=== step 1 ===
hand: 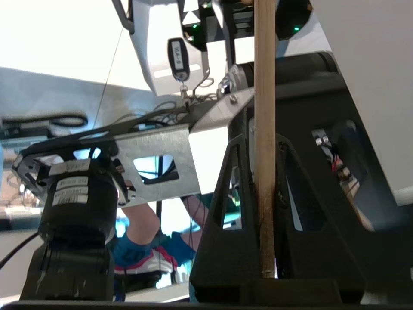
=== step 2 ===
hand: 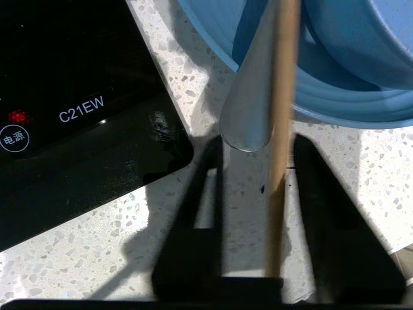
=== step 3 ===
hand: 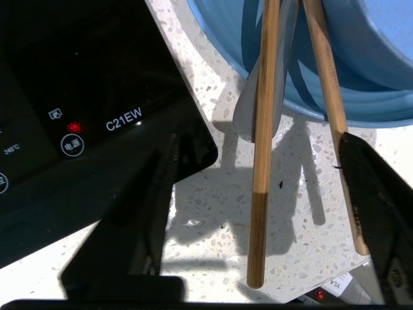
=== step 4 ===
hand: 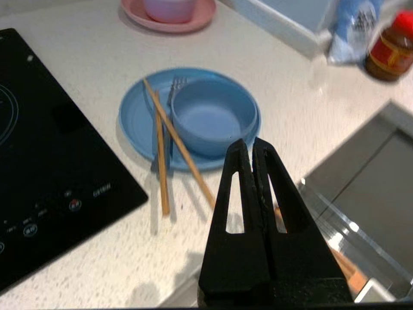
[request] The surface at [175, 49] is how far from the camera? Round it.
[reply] Around 54 cm.
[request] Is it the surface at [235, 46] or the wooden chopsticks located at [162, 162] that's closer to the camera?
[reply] The wooden chopsticks located at [162, 162], it seems.
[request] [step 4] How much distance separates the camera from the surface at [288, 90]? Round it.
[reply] I'd say 49 cm.
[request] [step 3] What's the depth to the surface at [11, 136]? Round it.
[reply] Roughly 16 cm from the viewpoint.
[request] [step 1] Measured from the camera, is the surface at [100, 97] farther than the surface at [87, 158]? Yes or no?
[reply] yes
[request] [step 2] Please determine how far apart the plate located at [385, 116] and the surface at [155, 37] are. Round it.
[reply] Roughly 12 cm in a straight line.
